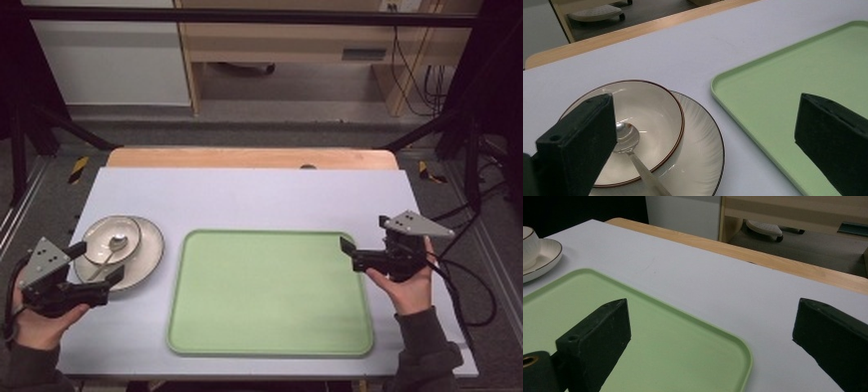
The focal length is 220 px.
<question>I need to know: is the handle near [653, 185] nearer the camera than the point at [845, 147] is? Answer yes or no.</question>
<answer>no</answer>
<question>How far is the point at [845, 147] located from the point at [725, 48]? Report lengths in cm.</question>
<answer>33.9</answer>
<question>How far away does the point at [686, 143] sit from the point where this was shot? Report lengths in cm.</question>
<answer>24.4</answer>
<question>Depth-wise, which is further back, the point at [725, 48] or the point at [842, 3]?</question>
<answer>point at [842, 3]</answer>
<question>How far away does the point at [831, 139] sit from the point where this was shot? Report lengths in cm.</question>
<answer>7.8</answer>
